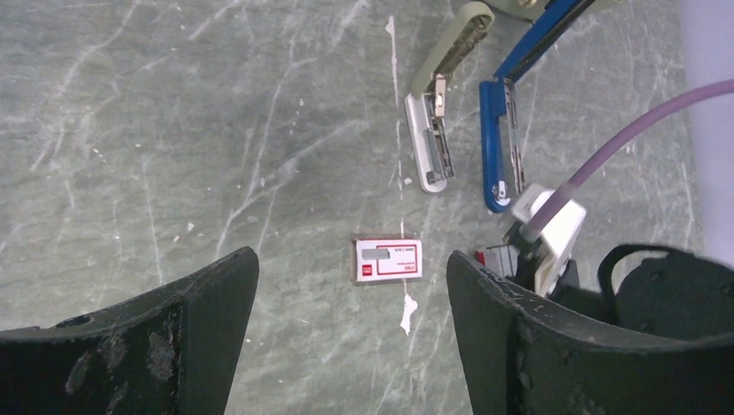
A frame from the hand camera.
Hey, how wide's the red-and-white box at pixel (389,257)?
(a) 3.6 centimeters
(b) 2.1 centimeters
a
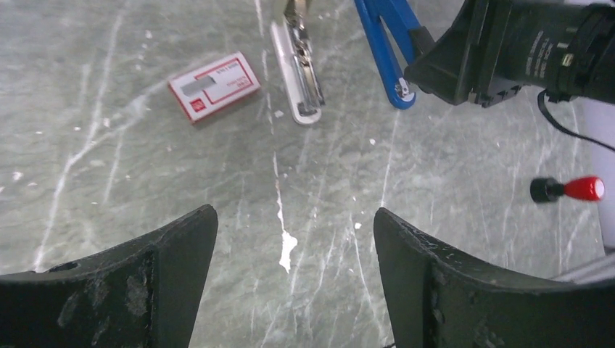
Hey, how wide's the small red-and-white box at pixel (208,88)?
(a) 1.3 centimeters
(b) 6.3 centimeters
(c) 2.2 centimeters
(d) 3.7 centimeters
d
